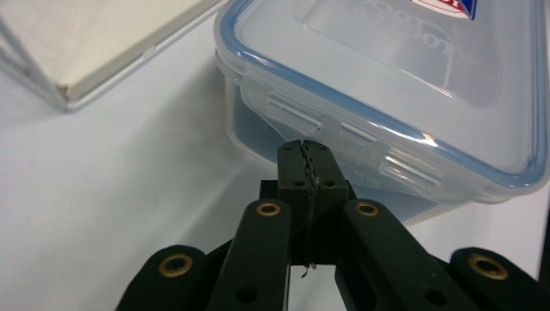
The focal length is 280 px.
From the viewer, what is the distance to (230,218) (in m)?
0.133

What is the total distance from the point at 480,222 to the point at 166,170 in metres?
0.169

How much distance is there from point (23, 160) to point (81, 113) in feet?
0.108

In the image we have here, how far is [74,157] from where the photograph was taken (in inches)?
5.33

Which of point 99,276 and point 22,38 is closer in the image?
point 99,276

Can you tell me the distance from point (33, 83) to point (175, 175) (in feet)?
0.306

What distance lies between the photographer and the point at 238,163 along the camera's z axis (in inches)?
5.78

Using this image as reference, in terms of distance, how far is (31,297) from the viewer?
10.7cm

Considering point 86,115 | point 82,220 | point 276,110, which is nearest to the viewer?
point 276,110

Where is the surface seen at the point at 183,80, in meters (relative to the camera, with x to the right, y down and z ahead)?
(-0.054, -0.044, 0.167)

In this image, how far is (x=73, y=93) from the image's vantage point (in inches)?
5.54

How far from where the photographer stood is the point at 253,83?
0.322 ft

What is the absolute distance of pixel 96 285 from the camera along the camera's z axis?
0.112 meters

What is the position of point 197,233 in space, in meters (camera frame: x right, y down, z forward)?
(-0.035, 0.035, 0.127)

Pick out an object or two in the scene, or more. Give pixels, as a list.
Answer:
- box (389,83)

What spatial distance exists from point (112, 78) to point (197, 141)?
0.061 m

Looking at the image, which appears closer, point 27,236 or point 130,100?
point 27,236

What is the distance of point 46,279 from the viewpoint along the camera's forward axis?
11.1 centimetres
